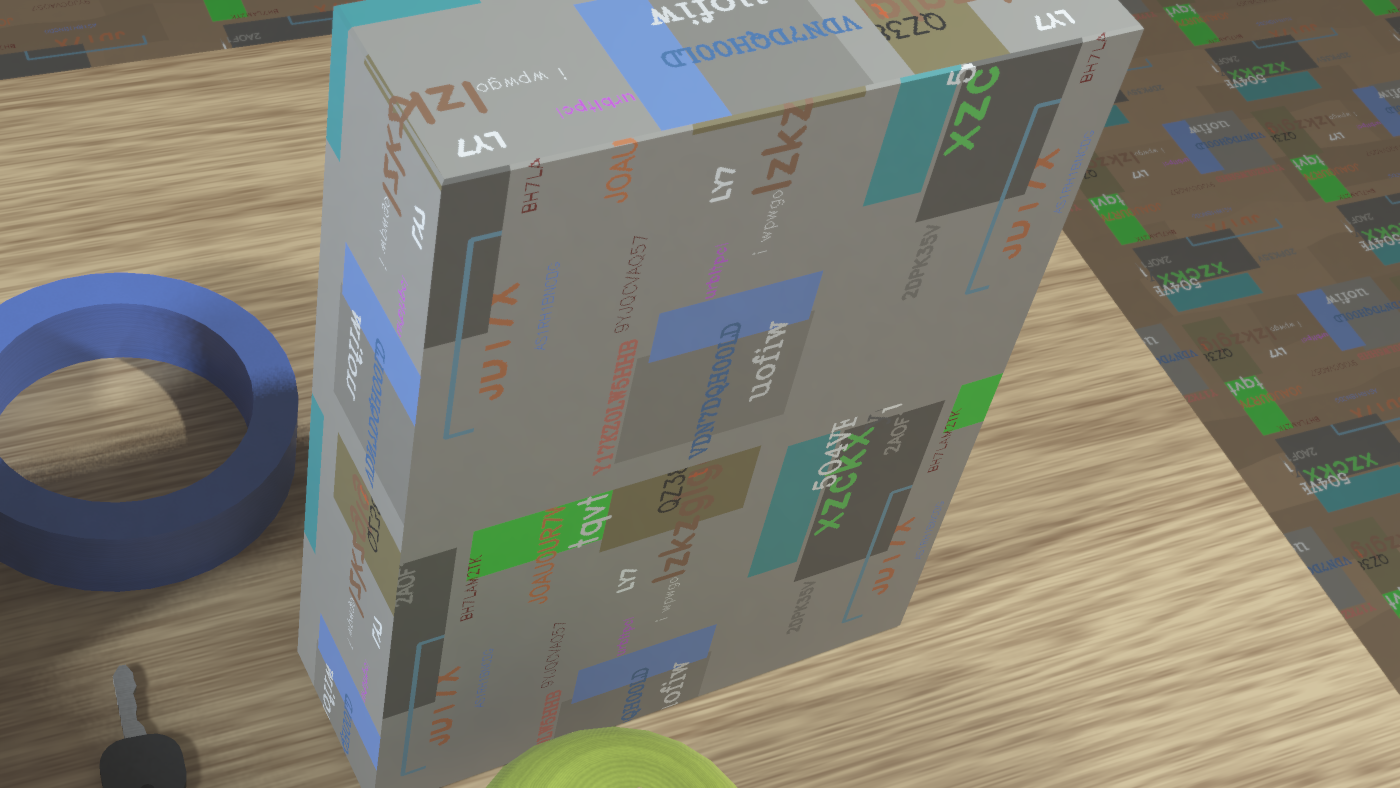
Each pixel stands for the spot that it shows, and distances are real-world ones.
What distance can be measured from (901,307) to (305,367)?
23.3 cm

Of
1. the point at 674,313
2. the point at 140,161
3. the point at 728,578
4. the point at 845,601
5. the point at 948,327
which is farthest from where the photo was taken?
the point at 140,161

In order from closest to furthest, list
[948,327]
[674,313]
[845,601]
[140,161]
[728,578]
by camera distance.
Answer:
[674,313] < [948,327] < [728,578] < [845,601] < [140,161]

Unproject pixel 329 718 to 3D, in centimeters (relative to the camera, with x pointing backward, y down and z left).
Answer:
(-58.4, 8.8, 10.1)

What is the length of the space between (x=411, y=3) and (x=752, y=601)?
214 millimetres

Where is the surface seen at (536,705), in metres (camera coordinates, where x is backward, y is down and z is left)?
(-0.569, 0.083, 0.043)

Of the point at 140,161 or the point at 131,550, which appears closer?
the point at 131,550

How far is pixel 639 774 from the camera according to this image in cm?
50.5

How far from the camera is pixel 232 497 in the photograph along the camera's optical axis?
600mm

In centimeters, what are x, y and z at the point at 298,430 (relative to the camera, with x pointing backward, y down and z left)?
(-65.1, 1.1, 12.2)

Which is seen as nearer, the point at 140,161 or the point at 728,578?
the point at 728,578

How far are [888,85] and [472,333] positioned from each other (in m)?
0.100

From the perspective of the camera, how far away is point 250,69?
0.756m

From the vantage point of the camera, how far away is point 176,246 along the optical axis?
693mm

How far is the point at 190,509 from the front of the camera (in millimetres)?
595

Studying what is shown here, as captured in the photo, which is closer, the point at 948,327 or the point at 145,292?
the point at 948,327

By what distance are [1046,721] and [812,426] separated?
0.489 feet

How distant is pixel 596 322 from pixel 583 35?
61mm

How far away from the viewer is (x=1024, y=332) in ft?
2.408

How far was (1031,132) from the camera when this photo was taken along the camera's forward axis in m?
0.482

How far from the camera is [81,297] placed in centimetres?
64.0

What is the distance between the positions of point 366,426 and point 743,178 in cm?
10.7

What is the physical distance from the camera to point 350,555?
0.524m
